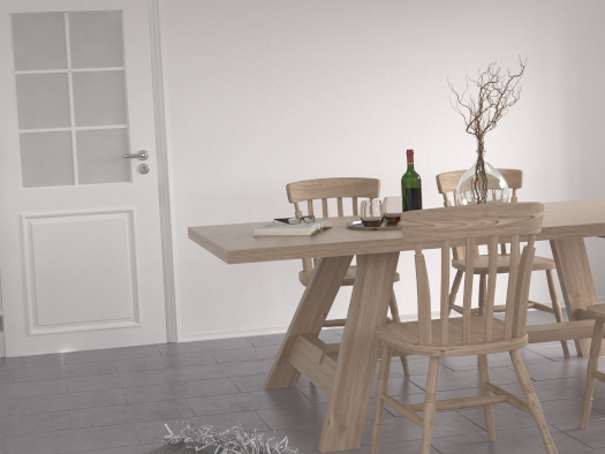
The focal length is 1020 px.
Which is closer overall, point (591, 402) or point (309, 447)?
point (309, 447)

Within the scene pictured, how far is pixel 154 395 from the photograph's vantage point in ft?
15.0

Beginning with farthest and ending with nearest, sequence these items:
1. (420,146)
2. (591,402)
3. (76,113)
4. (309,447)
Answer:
1. (420,146)
2. (76,113)
3. (591,402)
4. (309,447)

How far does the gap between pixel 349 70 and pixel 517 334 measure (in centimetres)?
282

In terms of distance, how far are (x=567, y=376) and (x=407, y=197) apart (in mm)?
1197

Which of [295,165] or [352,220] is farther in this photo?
[295,165]

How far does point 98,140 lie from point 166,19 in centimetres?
76

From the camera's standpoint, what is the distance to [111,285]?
559 centimetres

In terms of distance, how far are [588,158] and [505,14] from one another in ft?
3.30

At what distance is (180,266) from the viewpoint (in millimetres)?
5678

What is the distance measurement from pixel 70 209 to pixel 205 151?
2.65 ft

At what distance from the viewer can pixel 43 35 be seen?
5.41 m

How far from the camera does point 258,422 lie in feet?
13.4

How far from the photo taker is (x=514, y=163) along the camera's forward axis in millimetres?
6120

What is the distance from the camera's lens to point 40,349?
18.1ft

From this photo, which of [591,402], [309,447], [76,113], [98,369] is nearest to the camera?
[309,447]

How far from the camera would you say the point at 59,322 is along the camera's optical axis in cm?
554

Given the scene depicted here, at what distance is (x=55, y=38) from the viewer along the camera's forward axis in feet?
17.8

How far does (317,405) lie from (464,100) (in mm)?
2423

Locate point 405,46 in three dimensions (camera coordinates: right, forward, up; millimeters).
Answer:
(588, 5896, 1039)

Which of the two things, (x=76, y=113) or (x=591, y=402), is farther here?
(x=76, y=113)

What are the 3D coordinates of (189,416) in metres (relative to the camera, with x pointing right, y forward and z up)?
(-0.47, 4.21, -0.78)

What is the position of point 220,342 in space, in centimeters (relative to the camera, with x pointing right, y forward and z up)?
(-45, 565, -64)
